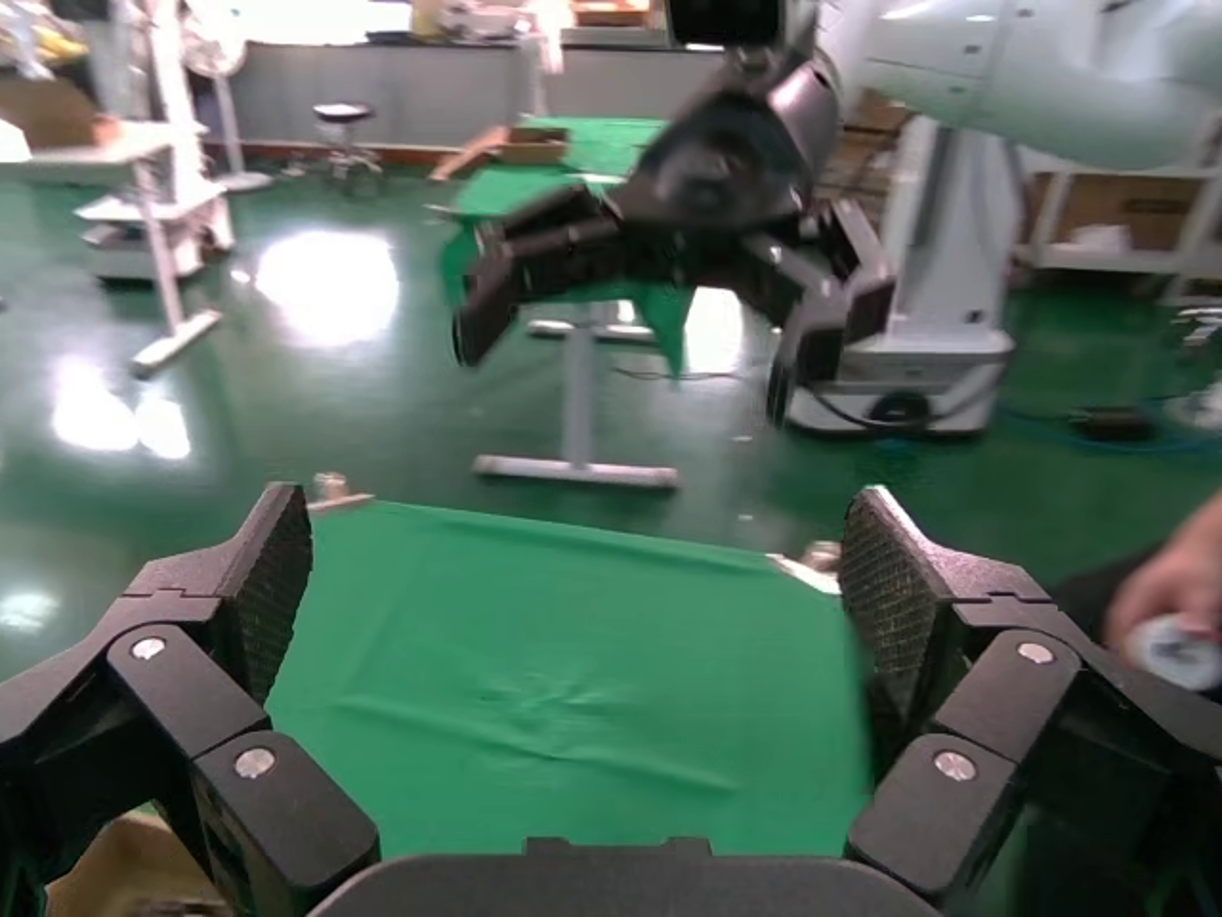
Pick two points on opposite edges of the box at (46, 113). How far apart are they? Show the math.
True span ≈ 21.7 cm
Edges: (46, 81), (46, 148)
Span in the image = 148 − 81 = 67 px
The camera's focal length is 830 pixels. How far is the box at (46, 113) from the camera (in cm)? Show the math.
Distance from the camera = focal length × true span ÷ span in the image = 830 × 21.7 ÷ 67 = 268.8 cm
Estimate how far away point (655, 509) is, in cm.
234.2
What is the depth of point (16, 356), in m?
3.13
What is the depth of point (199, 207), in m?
3.86
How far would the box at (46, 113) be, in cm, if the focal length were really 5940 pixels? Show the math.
Distance from the camera = focal length × true span ÷ span in the image = 5940 × 21.7 ÷ 67 = 1923.9 cm
